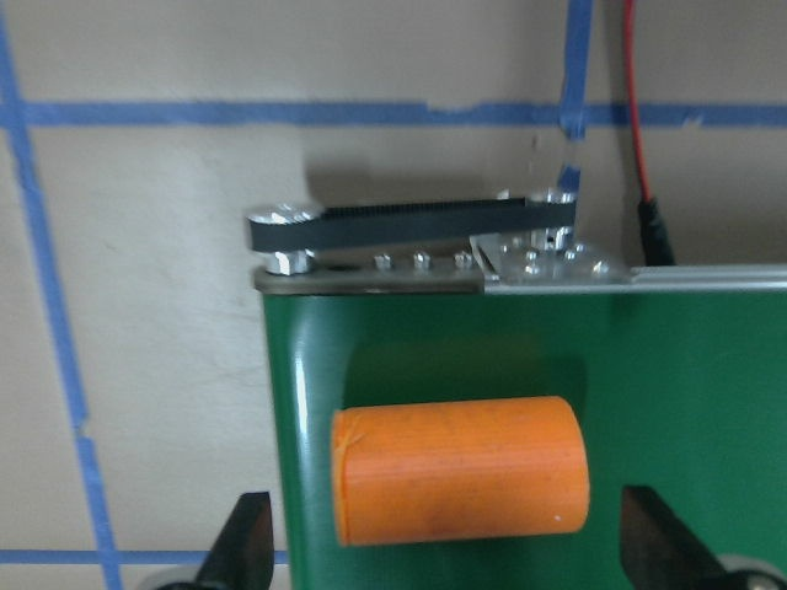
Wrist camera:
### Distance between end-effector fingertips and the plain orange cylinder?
1.1 in

